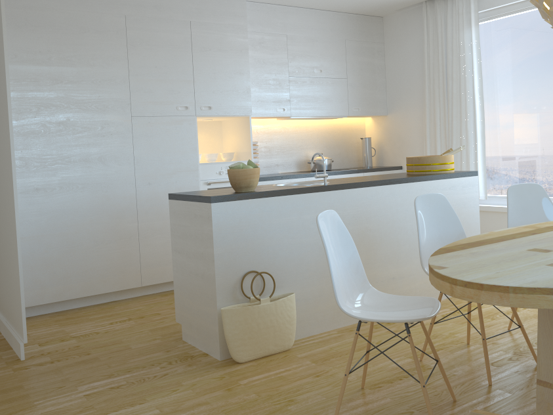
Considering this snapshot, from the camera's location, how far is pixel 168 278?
514cm

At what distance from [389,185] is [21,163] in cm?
277

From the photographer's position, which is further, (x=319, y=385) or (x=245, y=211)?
(x=245, y=211)

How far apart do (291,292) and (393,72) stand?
386cm

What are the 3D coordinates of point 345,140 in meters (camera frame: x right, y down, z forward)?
(0.83, -0.80, 6.97)

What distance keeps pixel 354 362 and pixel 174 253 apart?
1.35m

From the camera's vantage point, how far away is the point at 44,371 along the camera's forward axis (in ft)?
11.1

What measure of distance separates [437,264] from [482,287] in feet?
1.10

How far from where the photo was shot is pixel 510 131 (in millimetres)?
5608

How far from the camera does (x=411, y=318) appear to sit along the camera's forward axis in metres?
2.40

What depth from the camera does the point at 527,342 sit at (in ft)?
10.2

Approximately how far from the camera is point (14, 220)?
3546mm

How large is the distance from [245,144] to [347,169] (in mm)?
1523

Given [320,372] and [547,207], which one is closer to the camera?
[320,372]

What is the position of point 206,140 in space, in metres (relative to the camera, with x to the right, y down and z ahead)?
(-0.71, -0.68, 5.92)

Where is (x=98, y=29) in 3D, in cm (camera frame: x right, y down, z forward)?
(-146, -146, 467)

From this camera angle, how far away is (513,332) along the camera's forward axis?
3.62 meters

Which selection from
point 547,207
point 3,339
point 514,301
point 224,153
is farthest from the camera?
point 224,153

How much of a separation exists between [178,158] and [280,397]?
2784 mm

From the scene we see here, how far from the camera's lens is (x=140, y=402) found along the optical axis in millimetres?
2884

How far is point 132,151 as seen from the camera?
16.1ft

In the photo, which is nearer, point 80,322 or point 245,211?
point 245,211

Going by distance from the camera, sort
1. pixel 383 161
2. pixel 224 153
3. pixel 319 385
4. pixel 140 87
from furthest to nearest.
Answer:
pixel 383 161, pixel 224 153, pixel 140 87, pixel 319 385
